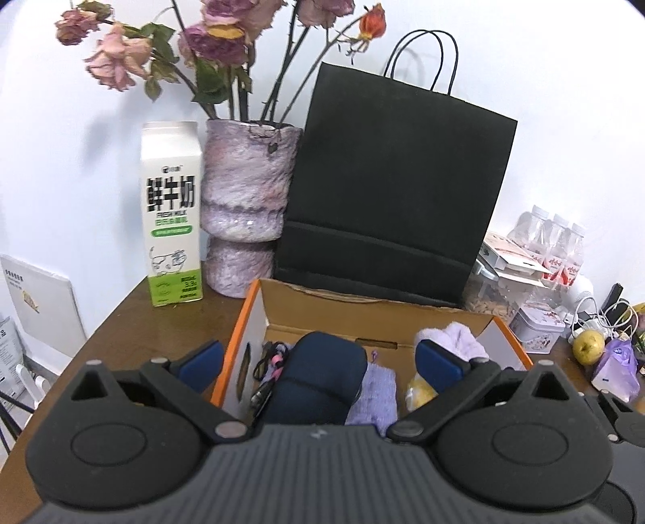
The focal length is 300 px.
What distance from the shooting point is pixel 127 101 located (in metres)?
0.390

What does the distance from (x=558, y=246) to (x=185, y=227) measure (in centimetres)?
62.0

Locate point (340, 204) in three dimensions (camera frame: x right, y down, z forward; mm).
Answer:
(25, -77, 357)

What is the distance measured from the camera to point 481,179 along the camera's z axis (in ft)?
1.031

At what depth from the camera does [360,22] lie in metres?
0.175

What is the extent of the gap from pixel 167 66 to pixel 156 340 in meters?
0.313

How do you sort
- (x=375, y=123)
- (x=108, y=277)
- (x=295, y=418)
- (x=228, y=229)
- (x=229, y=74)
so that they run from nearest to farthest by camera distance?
(x=295, y=418)
(x=229, y=74)
(x=375, y=123)
(x=228, y=229)
(x=108, y=277)

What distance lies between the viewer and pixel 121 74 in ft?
0.617

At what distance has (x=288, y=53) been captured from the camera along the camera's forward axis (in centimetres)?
24.5

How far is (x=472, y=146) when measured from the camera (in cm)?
30.3

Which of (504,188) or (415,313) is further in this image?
(504,188)

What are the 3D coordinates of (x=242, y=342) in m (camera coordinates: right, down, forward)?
(-0.070, 0.066, 0.258)

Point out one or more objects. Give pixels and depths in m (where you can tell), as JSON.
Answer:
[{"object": "lilac knitted cloth", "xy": [375, 395], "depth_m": 0.285}, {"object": "fluffy lilac roll", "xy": [463, 338], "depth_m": 0.261}, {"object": "black paper bag", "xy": [394, 194], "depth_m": 0.346}, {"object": "milk carton", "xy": [172, 213], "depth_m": 0.317}, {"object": "apple", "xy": [588, 347]}, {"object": "dark navy pouch", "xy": [322, 371], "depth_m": 0.258}]

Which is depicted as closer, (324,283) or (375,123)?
(375,123)

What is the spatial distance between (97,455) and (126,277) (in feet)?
2.079

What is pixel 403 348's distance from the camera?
382mm

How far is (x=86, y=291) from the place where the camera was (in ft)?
1.902

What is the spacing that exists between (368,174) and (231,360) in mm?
251
